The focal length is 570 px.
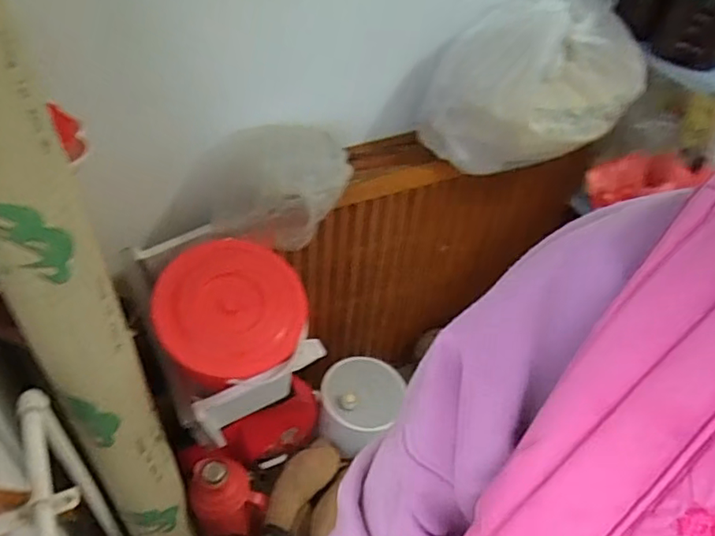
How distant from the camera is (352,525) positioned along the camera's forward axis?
27.0 cm

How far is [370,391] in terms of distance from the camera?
132.8cm

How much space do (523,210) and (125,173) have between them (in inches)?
35.77

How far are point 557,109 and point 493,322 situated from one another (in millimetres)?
1123

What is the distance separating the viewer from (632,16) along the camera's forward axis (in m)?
1.258

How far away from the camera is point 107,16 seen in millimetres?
745

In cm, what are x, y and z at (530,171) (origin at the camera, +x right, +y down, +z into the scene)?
(38.3, -21.7, 132.9)

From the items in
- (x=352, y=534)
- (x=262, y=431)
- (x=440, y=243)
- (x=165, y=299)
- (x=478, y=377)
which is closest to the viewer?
(x=478, y=377)

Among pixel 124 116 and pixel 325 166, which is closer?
pixel 124 116

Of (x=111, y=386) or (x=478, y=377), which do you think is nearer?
(x=478, y=377)

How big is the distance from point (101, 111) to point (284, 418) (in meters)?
0.711

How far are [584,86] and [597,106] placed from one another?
5.0 centimetres

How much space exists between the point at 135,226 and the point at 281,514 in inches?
26.90

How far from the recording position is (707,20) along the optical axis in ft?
3.995

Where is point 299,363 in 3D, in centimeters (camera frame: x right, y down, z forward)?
(-10.0, 16.3, 97.2)

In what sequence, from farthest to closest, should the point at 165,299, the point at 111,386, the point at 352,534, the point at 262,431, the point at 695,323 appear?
the point at 262,431 > the point at 165,299 > the point at 111,386 > the point at 352,534 > the point at 695,323

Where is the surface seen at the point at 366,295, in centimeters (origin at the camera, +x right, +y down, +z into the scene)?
(1.9, 6.6, 141.0)

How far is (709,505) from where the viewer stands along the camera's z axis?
151 mm

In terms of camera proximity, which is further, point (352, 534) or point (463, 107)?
point (463, 107)

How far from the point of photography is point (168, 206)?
1.072 meters

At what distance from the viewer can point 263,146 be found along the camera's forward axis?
1013 mm

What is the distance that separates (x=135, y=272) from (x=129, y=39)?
1.482ft

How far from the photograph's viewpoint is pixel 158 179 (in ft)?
3.348
